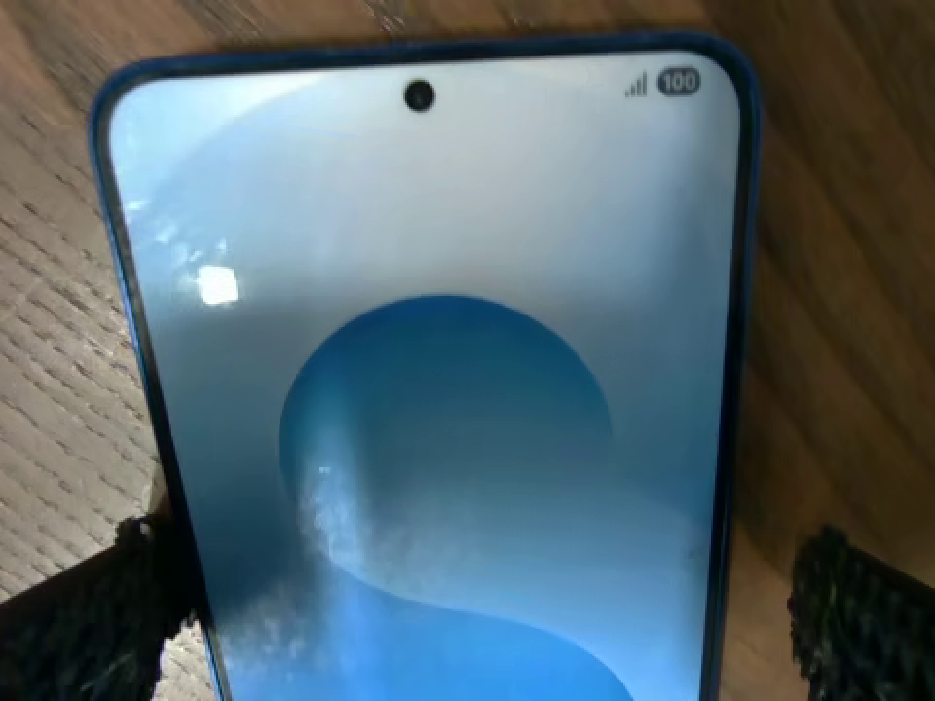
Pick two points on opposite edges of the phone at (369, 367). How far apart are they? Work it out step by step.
Actual size ≈ 7.7 cm
Edges: (141, 367), (739, 367)
Size in pixels = 739 - 141 = 598 px
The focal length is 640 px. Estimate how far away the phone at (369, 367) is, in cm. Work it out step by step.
Depth = focal length · actual size / size in pixels = 640 · 7.7 / 598 = 8.2 cm
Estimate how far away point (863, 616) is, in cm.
7.9
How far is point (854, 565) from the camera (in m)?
0.08
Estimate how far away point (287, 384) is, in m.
0.08
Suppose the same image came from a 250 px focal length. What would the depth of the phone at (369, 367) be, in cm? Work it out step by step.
Depth = focal length · actual size / size in pixels = 250 · 7.7 / 598 = 3.2 cm
